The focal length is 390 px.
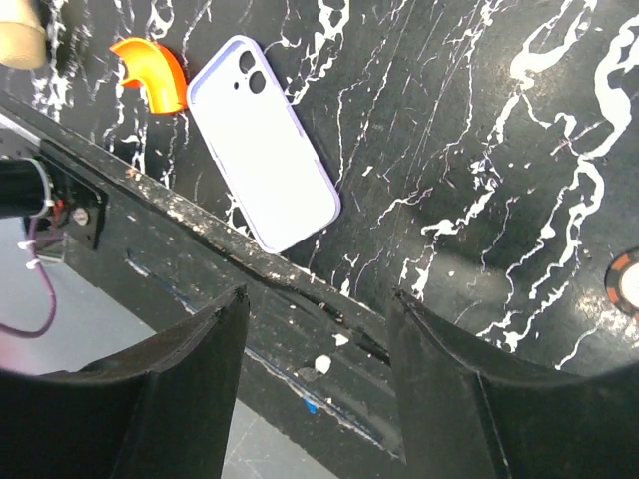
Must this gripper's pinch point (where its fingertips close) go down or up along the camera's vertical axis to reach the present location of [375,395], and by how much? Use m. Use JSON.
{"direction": "down", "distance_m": 0.096}

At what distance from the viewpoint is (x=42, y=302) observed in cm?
50.3

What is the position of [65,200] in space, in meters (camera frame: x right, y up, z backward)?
(-0.280, 0.048, -0.426)

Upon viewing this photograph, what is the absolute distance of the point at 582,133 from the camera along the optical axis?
204mm

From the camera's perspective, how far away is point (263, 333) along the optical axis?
0.339m

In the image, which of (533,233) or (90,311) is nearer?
(533,233)

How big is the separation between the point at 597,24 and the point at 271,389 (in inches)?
13.12

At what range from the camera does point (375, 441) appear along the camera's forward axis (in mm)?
302

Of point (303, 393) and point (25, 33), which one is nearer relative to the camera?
point (303, 393)

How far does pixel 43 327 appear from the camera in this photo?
515 millimetres

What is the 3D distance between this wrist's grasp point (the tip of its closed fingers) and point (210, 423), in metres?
0.063

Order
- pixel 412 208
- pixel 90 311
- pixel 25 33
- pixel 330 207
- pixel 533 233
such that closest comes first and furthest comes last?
pixel 533 233
pixel 412 208
pixel 330 207
pixel 25 33
pixel 90 311

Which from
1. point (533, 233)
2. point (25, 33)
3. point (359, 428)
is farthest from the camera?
point (25, 33)

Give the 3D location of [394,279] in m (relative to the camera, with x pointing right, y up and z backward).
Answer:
(0.051, -0.025, -0.269)

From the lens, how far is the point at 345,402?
310mm

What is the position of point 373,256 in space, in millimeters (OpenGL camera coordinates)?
(38, -9, -273)

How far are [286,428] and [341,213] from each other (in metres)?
0.201

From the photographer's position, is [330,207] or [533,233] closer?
[533,233]

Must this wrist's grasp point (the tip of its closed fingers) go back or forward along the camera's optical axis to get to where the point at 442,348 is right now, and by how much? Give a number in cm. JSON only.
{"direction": "back", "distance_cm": 6.3}

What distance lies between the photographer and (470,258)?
0.243m

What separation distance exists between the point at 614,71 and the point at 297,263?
0.223 m

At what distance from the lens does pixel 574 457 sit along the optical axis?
1.76 inches

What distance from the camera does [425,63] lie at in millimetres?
233

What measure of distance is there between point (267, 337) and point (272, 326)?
0.48 inches

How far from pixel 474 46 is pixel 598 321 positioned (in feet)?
0.558

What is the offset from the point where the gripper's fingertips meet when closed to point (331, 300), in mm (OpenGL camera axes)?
(11, -24, -151)

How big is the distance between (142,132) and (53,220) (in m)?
0.184
